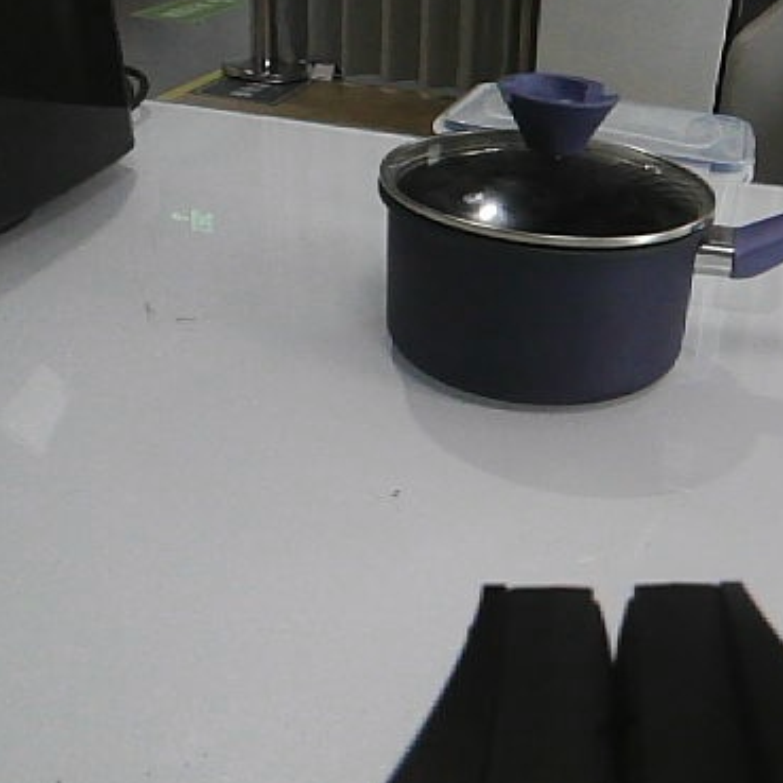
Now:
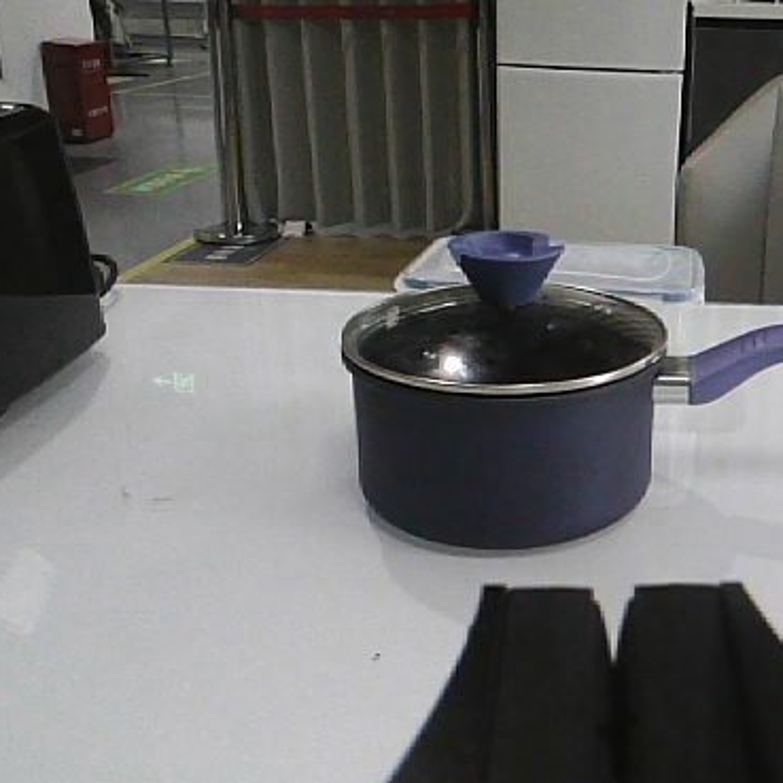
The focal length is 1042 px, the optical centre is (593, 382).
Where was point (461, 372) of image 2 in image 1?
[502, 217]
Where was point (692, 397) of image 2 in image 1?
[734, 270]
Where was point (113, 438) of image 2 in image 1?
[138, 253]
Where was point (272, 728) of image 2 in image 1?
[289, 550]
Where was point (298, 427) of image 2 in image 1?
[325, 262]
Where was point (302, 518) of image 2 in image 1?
[326, 352]
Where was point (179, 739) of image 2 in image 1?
[196, 551]
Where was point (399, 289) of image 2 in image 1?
[439, 131]
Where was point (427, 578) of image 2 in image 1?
[449, 423]
